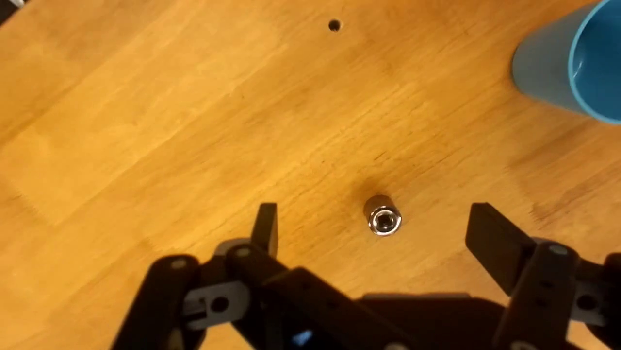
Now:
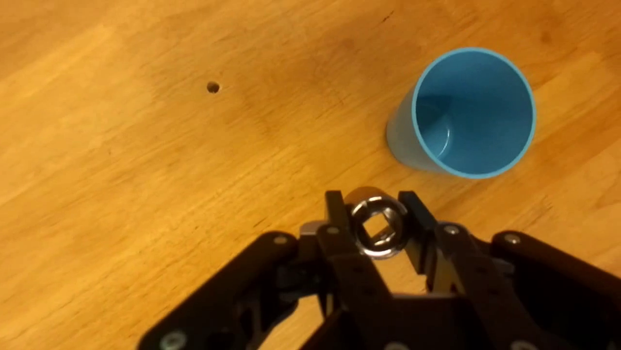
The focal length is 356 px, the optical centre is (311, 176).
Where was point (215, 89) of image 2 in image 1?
[337, 27]
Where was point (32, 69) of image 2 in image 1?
[165, 17]
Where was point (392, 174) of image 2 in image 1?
[512, 106]
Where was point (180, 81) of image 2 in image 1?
[302, 20]
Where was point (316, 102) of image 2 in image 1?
[439, 34]
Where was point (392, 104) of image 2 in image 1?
[520, 31]
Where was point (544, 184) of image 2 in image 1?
out of view
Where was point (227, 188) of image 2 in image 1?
[349, 126]
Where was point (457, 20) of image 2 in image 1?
out of view
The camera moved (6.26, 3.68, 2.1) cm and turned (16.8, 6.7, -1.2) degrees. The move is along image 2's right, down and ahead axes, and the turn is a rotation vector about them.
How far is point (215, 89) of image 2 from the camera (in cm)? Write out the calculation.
Same point in image 1: (337, 27)
Lens distortion: small
Without the rotation = (337, 27) rotated by (-16.8, -6.7, 1.2) degrees = (296, 140)
Shift in x = 296 - 215 = 81 px
Pixels from centre = 296 - 311 = -15 px
Depth = (focal length * move right - pixels from centre * move ahead) / shift = (356 * 6.26 - (-15) * 2.1) / 81 = (2228.56 - (-31.5)) / 81 = 2260.06 / 81 = 27.9 cm
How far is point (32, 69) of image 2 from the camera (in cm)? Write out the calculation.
Same point in image 1: (165, 17)
Lens distortion: small
Without the rotation = (165, 17) rotated by (-16.8, -6.7, 1.2) degrees = (131, 122)
Shift in x = 131 - 32 = 99 px
Pixels from centre = 131 - 311 = -180 px
Depth = (focal length * move right - pixels from centre * move ahead) / shift = (356 * 6.26 - (-180) * 2.1) / 99 = (2228.56 - (-378)) / 99 = 2606.56 / 99 = 26.3 cm
